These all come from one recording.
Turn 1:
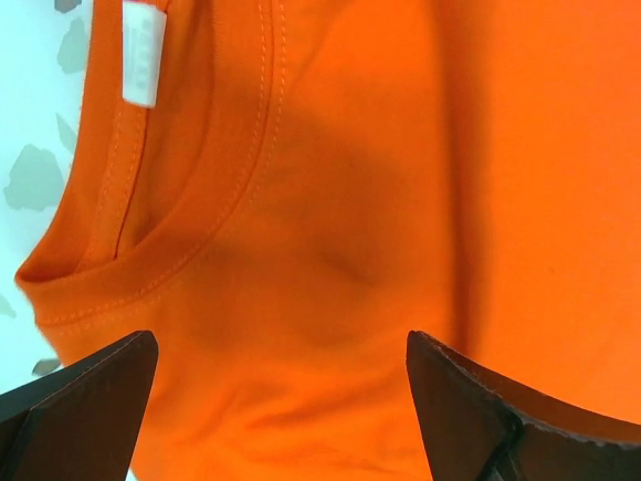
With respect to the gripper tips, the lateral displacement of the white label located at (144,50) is 3.9 cm left.
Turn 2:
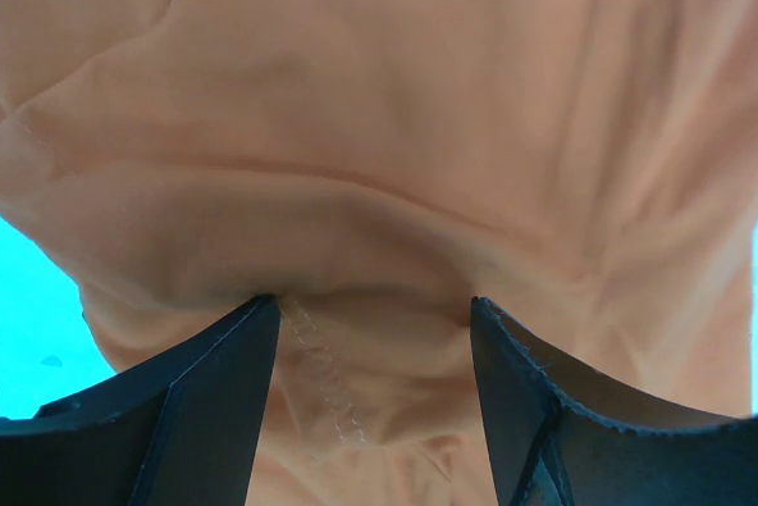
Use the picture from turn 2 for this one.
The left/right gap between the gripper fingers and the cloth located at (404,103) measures 1.0 cm right.
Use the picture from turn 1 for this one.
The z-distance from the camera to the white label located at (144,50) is 12.7 cm.
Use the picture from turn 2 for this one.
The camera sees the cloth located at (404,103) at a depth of 14.1 cm.
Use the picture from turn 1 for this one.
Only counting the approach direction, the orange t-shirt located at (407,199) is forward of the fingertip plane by 4.3 cm.
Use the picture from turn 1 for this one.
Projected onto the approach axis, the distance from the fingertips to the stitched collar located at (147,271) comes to 2.9 cm.
